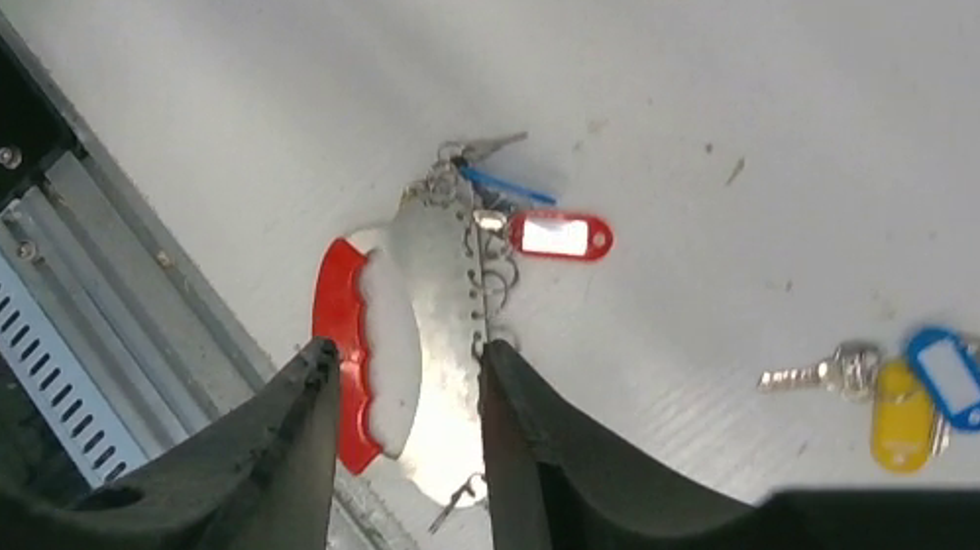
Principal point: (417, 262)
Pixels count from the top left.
Compute the position of the yellow-tagged key relative to the camera in inches. Axis convention: x right, y forward, z up.
Answer:
(8.2, 12.8, -2.6)
If the camera's axes are x right, y forward, z up, what are the coordinates of the curved red plastic strip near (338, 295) relative to the camera, in inches?
Answer:
(-1.6, 15.3, -0.7)
